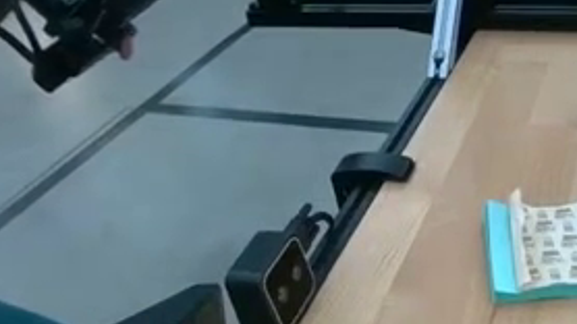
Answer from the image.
Please determine how far apart the surface at column 129, row 146 and the surface at column 457, row 13 are. -> 1.90 m
Hey, which is nearer the camera, the surface at column 196, row 306 or the surface at column 194, row 173? -> The surface at column 196, row 306
Estimate how far from the lens the surface at column 457, row 13 is. -> 0.64 m
How far does the surface at column 102, row 104 lie from the point of view of this shot? -> 2.74 m
